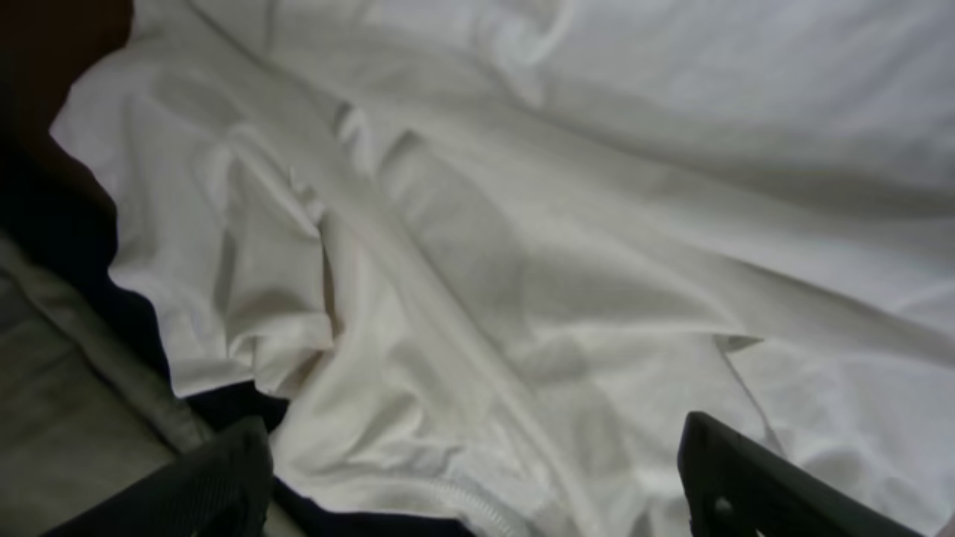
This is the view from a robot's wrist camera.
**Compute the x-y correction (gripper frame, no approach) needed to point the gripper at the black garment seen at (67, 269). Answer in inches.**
8.7 in to the left and 1.6 in down

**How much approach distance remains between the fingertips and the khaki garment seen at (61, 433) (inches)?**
around 4.6 in

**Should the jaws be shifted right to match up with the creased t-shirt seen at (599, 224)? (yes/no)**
yes

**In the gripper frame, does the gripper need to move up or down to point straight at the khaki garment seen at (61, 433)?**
down

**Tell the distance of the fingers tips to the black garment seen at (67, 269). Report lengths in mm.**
around 276 mm

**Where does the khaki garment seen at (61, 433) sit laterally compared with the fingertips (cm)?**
21.9 cm to the left

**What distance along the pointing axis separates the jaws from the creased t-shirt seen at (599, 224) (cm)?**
around 13.6 cm

